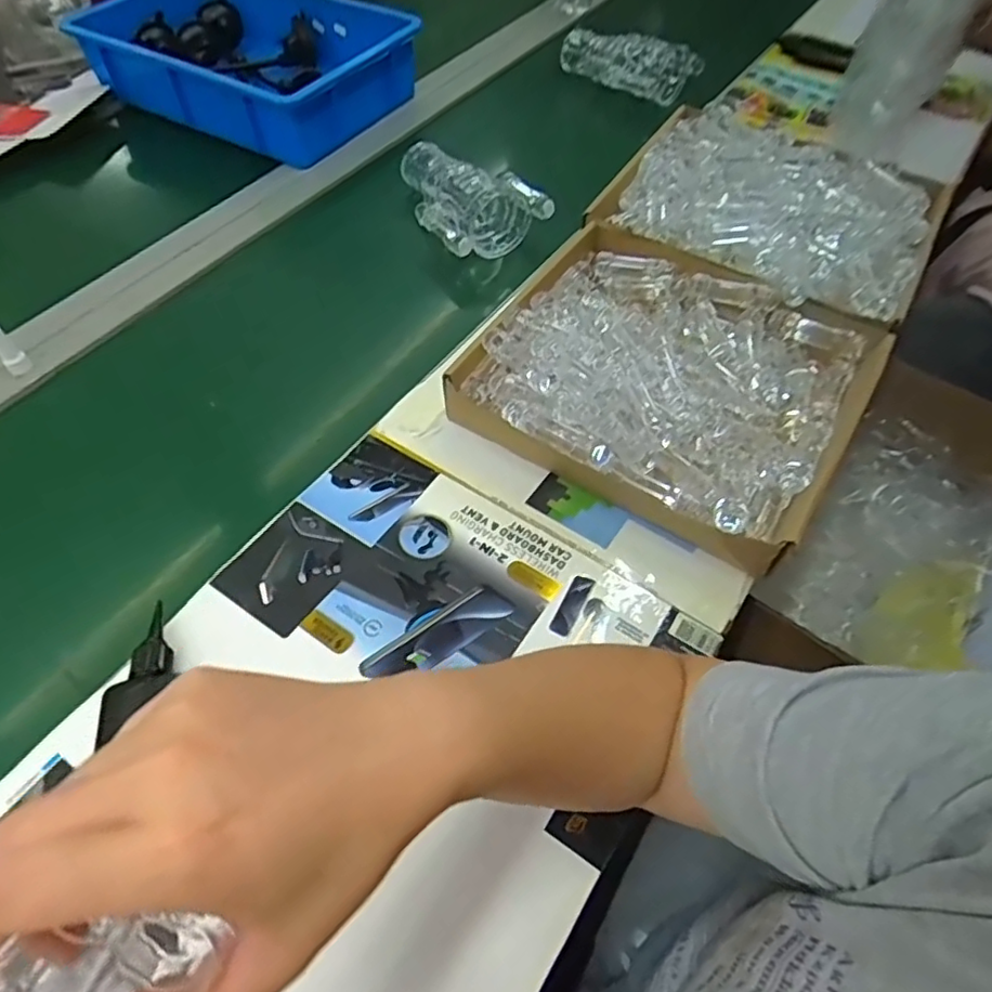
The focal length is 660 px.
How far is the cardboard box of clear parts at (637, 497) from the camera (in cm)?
58.7
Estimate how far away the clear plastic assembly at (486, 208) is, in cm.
77.1
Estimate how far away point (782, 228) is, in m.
0.68
